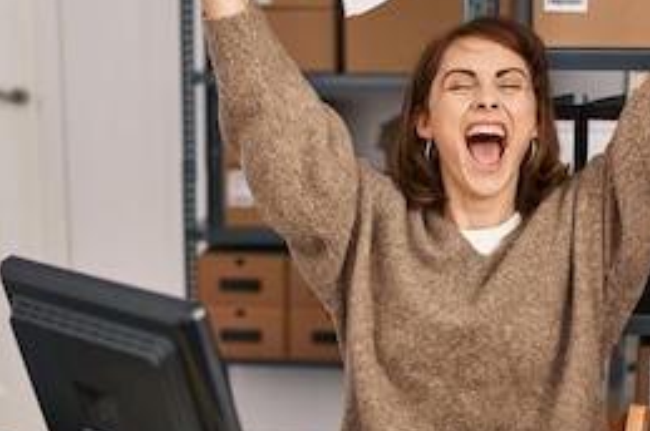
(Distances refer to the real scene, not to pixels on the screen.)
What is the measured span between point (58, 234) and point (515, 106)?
232 centimetres

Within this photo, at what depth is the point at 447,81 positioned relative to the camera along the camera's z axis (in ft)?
6.37

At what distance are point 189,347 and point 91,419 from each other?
0.21 m

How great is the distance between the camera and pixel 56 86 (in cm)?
394

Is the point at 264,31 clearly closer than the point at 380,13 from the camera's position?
Yes

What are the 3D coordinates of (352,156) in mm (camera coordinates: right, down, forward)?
(37, -78, 1897)

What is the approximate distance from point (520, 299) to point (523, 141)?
228 millimetres

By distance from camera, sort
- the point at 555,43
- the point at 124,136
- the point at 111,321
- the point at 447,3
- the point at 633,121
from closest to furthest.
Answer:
the point at 111,321, the point at 633,121, the point at 555,43, the point at 447,3, the point at 124,136

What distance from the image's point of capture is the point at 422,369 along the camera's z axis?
6.09ft

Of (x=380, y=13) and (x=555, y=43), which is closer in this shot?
(x=555, y=43)

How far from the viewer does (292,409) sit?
3975mm

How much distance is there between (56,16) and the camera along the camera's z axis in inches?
154

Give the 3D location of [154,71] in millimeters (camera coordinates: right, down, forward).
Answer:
(-458, -387, 3887)

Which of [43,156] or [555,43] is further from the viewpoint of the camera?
[43,156]

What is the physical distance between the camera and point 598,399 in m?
1.85

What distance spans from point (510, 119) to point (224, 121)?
39cm

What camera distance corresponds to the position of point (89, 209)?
399 cm

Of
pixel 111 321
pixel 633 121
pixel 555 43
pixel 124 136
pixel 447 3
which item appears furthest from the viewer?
pixel 124 136

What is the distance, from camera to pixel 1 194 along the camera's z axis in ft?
13.2

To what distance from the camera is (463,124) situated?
74.7 inches

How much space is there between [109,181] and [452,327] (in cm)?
228

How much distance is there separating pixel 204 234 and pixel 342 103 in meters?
0.52

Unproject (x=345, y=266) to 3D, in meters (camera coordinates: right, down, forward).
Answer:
(0.03, 0.07, 1.91)
